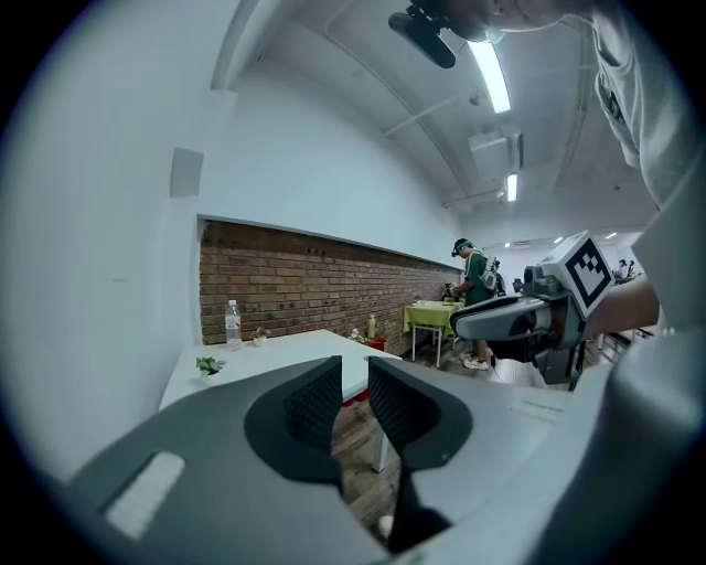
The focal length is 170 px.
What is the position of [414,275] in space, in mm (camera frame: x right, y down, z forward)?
(863, -56, 2346)

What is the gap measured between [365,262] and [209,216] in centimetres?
131.4

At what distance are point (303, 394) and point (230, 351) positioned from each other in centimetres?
77.9

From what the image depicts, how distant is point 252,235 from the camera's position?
94.8cm

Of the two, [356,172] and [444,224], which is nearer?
[356,172]

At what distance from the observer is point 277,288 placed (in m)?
1.056

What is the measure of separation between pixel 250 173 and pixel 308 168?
434mm

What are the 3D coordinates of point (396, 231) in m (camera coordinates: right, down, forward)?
(0.477, -0.549, 1.837)

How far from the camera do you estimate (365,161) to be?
153.5 centimetres

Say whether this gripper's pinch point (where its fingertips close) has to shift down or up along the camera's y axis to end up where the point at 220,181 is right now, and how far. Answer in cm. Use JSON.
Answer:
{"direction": "up", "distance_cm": 58.3}

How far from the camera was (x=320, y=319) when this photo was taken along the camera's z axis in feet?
4.182

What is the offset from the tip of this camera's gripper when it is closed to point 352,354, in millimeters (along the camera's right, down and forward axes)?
(-18, 277, 580)

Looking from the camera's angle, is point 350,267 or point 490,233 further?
point 490,233

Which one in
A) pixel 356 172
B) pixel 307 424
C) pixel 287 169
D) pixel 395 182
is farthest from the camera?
pixel 395 182

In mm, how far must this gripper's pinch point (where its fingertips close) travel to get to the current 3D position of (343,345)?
737

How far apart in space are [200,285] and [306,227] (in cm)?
73.6

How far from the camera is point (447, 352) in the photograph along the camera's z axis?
220.9 centimetres

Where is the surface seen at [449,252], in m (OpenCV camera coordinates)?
(2.030, -0.580, 3.279)

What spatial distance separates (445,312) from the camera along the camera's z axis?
5.708ft

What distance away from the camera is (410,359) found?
6.666 feet

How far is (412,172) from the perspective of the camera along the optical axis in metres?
2.303

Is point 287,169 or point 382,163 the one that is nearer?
point 287,169

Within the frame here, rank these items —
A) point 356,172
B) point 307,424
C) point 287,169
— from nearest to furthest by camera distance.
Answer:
point 307,424 < point 287,169 < point 356,172

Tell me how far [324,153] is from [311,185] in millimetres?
372

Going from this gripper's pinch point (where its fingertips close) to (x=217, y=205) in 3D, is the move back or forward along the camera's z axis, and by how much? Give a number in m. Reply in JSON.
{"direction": "forward", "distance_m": 0.580}

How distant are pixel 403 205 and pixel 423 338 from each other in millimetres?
1990

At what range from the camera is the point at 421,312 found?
1.955 meters
